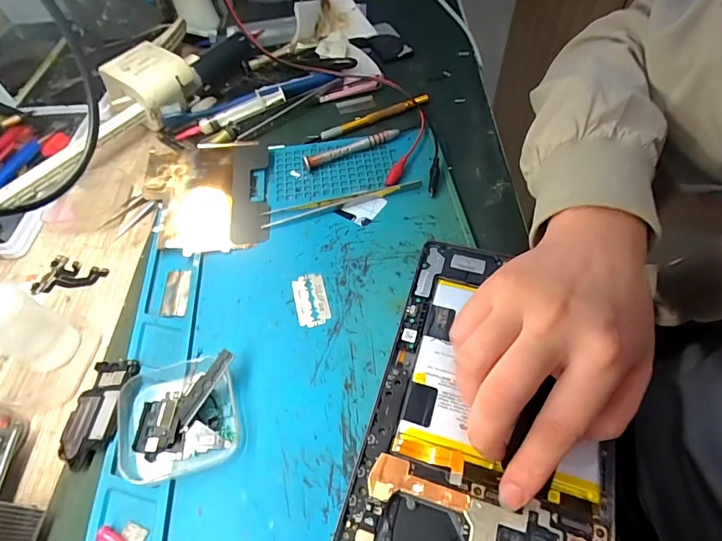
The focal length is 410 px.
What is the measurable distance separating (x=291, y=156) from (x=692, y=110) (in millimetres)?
307

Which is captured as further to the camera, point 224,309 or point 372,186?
point 372,186

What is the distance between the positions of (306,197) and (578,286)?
0.727ft

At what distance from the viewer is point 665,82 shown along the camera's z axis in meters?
0.29

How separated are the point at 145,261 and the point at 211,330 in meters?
0.09

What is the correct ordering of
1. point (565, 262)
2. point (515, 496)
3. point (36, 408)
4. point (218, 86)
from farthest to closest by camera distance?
1. point (218, 86)
2. point (36, 408)
3. point (565, 262)
4. point (515, 496)

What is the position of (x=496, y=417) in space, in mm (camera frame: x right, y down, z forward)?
(62, 67, 189)

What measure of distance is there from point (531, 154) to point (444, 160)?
0.235 feet

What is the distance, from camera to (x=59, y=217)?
14.00 inches

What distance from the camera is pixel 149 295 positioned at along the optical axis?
0.30 m

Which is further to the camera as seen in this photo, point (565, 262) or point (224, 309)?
point (224, 309)

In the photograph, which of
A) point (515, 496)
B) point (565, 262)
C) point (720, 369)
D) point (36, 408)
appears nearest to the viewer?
point (515, 496)

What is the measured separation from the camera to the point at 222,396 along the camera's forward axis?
256mm

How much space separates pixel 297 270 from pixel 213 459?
13.4cm

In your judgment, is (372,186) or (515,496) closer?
(515,496)

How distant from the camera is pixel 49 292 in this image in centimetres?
31.7

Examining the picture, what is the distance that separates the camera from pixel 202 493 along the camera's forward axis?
0.22 m

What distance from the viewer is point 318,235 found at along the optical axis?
325 mm

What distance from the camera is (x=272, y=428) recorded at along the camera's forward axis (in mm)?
245

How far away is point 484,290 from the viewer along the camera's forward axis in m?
0.23

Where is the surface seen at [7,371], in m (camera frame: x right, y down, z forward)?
(-0.237, 0.067, 0.277)

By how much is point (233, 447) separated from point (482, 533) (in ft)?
0.46

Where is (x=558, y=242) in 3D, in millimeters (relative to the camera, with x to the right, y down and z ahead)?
(115, -16, 242)
